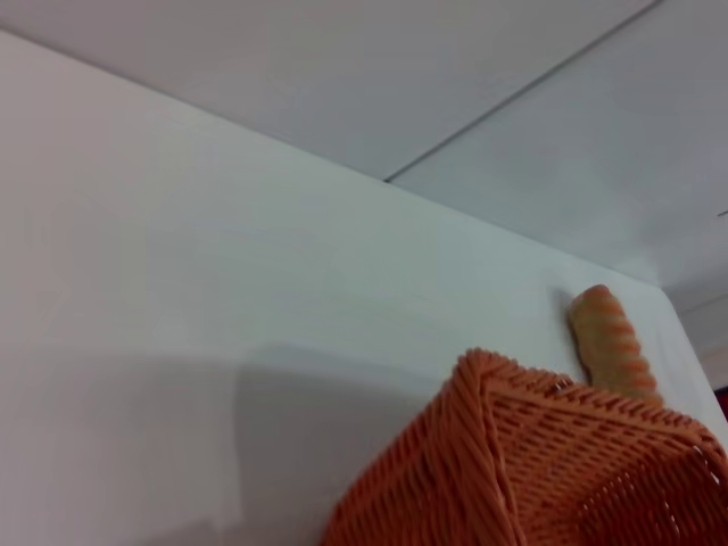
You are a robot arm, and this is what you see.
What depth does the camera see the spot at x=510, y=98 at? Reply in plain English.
In this image, the depth of the spot at x=510, y=98 is roughly 39.9 cm.
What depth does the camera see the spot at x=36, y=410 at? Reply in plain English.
In this image, the depth of the spot at x=36, y=410 is roughly 21.2 cm.
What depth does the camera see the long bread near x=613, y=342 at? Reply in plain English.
In this image, the depth of the long bread near x=613, y=342 is roughly 55.2 cm.
